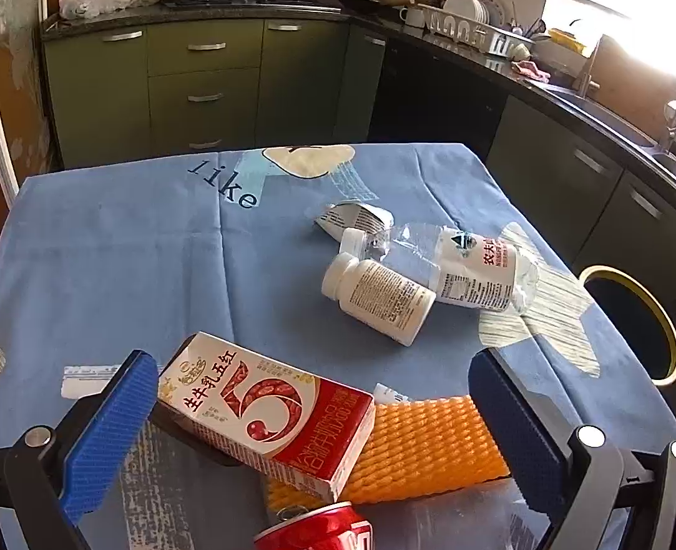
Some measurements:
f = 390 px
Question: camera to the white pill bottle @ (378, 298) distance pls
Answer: about 28.4cm

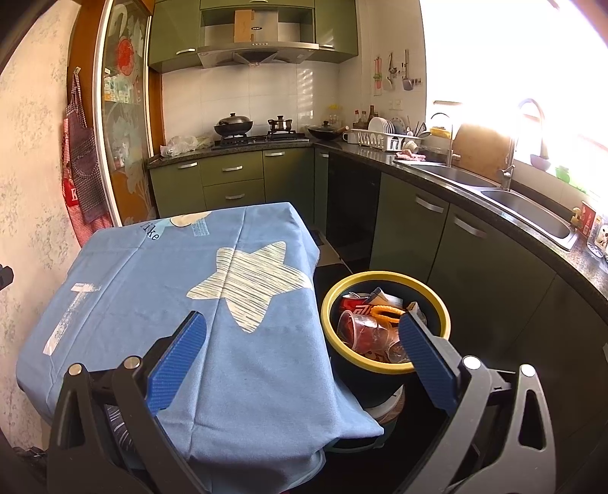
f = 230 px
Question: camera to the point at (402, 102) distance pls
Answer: about 129.8cm

